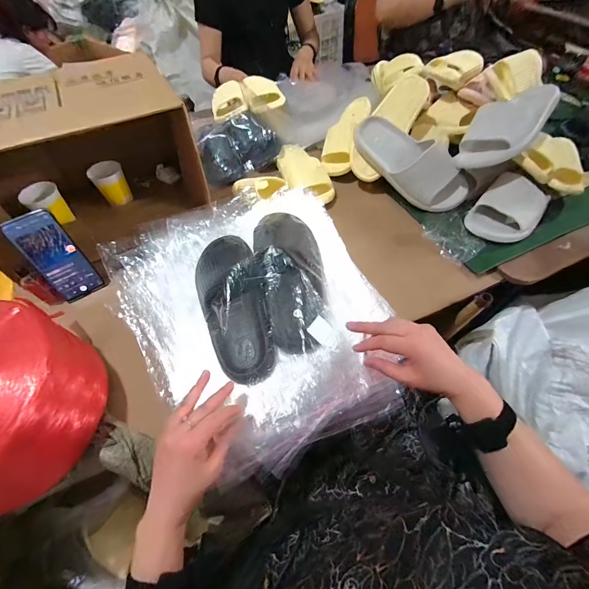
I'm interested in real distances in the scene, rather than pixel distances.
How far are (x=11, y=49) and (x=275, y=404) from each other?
2266 millimetres

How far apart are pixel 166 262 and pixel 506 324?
0.692 m

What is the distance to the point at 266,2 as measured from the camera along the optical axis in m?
1.121

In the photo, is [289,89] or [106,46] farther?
[106,46]

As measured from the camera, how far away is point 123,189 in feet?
2.278

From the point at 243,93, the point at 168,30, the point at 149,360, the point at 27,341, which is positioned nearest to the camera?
the point at 27,341

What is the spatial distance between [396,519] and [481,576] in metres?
0.066

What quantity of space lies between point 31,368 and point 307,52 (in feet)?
4.353

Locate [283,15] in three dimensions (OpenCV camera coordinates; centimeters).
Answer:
(-4.4, -109.1, 117.3)

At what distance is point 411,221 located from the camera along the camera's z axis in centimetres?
65.8

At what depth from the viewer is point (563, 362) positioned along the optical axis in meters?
0.501

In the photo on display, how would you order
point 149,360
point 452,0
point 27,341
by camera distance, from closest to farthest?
point 27,341 → point 149,360 → point 452,0

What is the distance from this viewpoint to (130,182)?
0.763 m

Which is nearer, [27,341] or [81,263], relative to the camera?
[27,341]

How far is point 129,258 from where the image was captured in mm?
545

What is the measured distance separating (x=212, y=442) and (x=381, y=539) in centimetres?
21.0

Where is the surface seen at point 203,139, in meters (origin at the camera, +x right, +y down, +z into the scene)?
(-0.239, -0.405, 0.785)

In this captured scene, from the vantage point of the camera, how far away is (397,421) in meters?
0.506

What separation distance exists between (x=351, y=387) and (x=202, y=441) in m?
0.218

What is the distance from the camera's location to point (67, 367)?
396mm

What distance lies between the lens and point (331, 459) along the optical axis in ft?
1.569

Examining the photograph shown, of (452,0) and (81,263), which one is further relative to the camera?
(452,0)

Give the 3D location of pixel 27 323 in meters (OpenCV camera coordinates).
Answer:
(-0.342, 0.037, 0.385)
